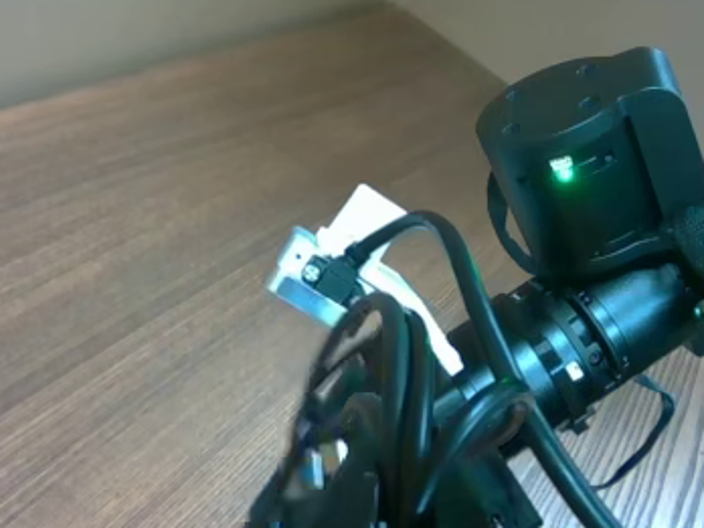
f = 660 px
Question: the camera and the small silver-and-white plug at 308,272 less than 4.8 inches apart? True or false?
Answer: False

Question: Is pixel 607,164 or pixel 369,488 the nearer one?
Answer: Pixel 369,488

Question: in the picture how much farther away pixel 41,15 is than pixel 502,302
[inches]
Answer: About 11.1 inches

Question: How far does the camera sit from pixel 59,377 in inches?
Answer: About 16.6 inches

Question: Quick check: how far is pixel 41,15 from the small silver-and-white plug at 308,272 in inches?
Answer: About 17.0 inches

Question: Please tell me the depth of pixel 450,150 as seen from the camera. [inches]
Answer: About 30.1 inches

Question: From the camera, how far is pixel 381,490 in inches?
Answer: About 3.1 inches

